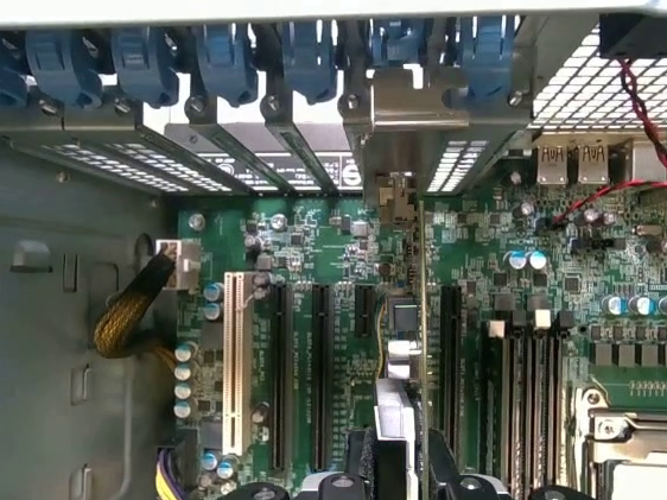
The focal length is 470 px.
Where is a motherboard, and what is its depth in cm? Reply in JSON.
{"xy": [337, 251], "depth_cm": 23.1}
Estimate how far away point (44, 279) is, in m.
0.16
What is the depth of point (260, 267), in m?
0.23
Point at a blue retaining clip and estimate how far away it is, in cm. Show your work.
Pixel: (300, 57)
Edges: (285, 64), (333, 59)
Span in pixels = √((333 - 285)² + (64 - 59)²) = 48 px
Actual span ≈ 1.1 cm
Distance = focal length · actual span / span in pixels = 470 · 1.1 / 48 = 10.8 cm
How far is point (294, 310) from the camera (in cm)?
23.2
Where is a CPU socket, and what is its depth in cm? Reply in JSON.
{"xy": [664, 478], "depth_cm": 21.1}
